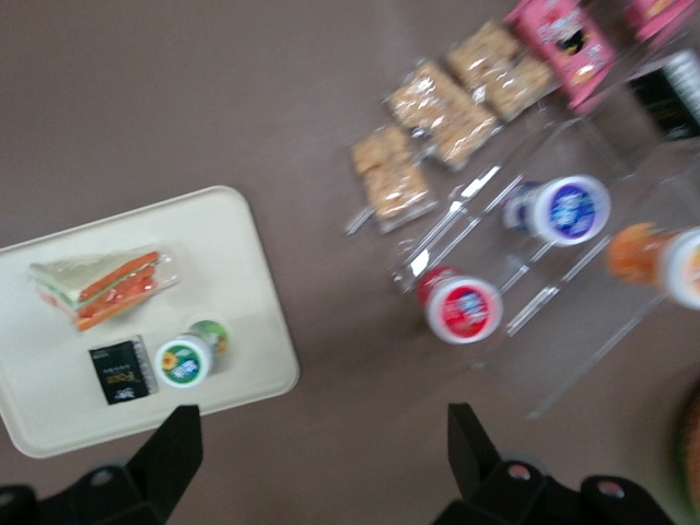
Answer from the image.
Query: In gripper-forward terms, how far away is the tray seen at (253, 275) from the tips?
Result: 36.3cm
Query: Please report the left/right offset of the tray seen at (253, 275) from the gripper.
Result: Left 11.7cm
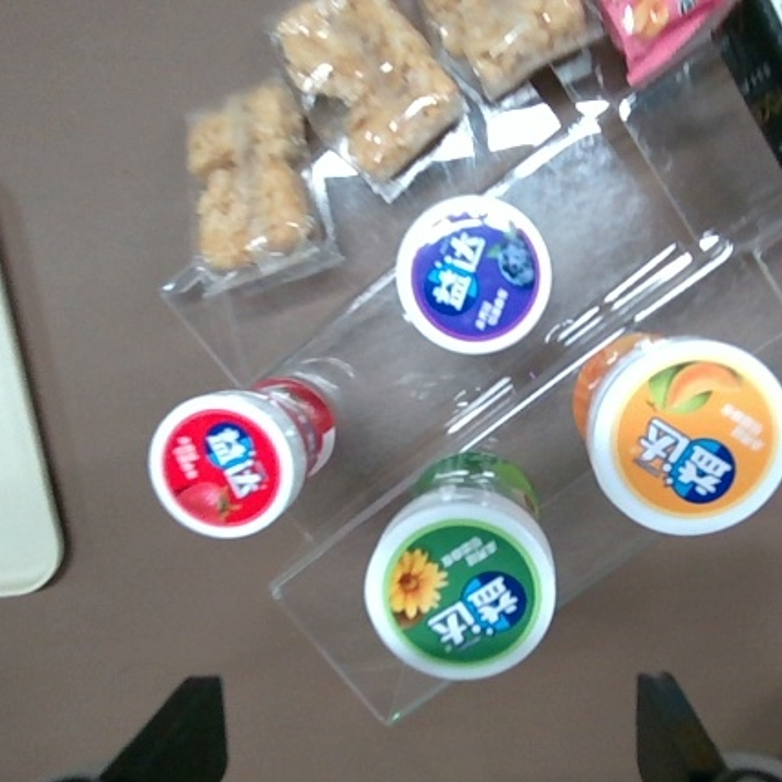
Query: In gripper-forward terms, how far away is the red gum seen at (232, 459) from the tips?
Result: 11.2cm
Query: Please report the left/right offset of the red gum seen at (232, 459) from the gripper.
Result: Left 8.3cm
